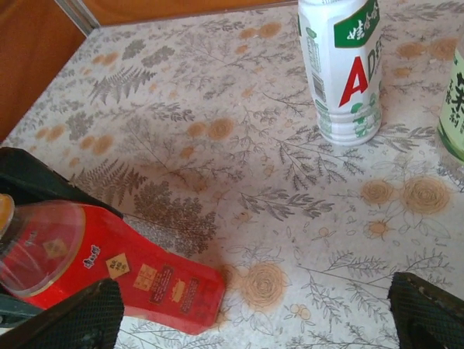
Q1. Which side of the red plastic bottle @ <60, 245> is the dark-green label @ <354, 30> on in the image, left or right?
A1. right

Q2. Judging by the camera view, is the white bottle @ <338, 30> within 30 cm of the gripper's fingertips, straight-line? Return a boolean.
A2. True

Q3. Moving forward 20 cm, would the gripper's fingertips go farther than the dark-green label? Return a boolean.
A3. True

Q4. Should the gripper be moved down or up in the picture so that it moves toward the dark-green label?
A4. up

